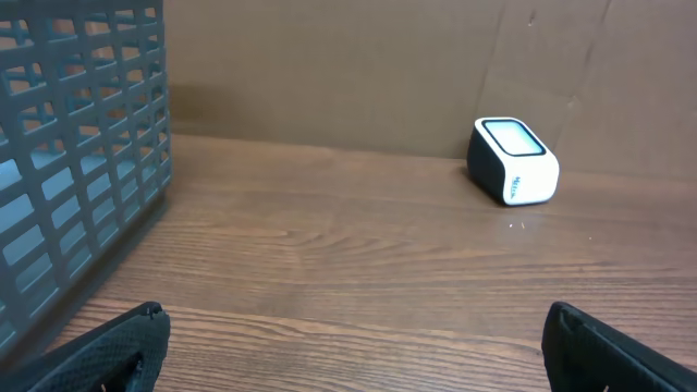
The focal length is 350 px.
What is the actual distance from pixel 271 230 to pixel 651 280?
41.1cm

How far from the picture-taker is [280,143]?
0.618 meters

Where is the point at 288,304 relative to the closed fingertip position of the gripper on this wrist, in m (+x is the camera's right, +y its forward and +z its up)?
(-0.054, 0.216, -0.060)

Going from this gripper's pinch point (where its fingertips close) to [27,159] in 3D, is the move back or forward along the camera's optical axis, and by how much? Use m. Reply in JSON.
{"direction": "forward", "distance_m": 0.114}

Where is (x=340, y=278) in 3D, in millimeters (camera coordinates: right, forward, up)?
(-10, 344, -78)

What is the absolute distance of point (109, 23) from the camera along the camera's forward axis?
26.1 cm

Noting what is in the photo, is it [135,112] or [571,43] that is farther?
[571,43]

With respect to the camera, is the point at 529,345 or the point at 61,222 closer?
the point at 61,222

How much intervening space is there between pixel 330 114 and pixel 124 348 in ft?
1.810

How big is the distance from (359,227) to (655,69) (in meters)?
0.504

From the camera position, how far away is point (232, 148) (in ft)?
1.923

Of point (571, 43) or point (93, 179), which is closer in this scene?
point (93, 179)

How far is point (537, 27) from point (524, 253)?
335mm

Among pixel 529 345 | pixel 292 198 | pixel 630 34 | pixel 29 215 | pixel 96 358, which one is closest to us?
pixel 96 358

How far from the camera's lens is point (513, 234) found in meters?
0.425

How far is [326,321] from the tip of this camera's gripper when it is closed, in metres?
0.215

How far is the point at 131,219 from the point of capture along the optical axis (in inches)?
12.95

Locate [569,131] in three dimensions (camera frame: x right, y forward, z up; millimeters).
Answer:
(358, 574, 108)

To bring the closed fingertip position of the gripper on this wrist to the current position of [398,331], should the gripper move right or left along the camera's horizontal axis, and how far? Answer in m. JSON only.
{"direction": "right", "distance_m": 0.041}

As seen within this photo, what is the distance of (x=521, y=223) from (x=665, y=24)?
14.05 inches

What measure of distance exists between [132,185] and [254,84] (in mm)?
318

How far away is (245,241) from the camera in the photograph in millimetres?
382

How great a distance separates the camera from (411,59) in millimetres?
542

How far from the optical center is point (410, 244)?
0.396m

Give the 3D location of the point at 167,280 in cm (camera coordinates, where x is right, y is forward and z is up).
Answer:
(-16.9, 32.4, -7.6)

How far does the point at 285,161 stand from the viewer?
0.558 metres

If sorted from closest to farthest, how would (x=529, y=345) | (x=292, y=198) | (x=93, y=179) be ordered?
(x=93, y=179) → (x=529, y=345) → (x=292, y=198)
